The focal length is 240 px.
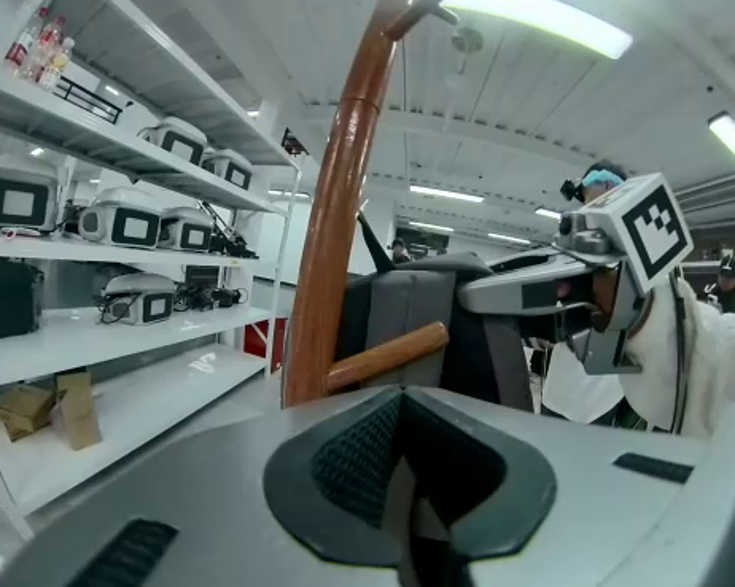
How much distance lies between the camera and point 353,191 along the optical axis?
147 millimetres

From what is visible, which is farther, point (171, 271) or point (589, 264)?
point (171, 271)

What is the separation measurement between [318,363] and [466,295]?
0.376 feet

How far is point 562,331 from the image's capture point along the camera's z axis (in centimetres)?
18.1

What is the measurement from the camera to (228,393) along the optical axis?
5.500 feet

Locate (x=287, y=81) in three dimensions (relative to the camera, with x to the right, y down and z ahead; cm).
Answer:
(-88.5, -212.4, 189.0)

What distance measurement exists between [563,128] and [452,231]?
3.133 m

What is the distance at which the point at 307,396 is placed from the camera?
15.4 cm

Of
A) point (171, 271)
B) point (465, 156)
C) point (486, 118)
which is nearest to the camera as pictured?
point (486, 118)

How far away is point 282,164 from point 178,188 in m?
0.844

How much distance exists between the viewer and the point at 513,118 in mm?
1813

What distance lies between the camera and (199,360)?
174.6 centimetres

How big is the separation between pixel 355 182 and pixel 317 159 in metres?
3.778

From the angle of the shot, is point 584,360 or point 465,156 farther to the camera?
point 465,156

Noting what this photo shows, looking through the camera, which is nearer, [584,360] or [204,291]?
[584,360]

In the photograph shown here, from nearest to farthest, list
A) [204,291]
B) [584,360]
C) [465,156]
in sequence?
[584,360] < [204,291] < [465,156]

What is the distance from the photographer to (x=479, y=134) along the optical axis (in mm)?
2080

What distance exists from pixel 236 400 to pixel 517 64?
333.8 cm

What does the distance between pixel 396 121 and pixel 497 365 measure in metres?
2.841

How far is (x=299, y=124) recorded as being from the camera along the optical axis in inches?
97.69

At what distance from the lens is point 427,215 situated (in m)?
4.775

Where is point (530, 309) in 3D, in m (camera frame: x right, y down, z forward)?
(0.115, 0.013, 0.148)

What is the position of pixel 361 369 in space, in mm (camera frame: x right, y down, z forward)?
(-4, 52, 160)
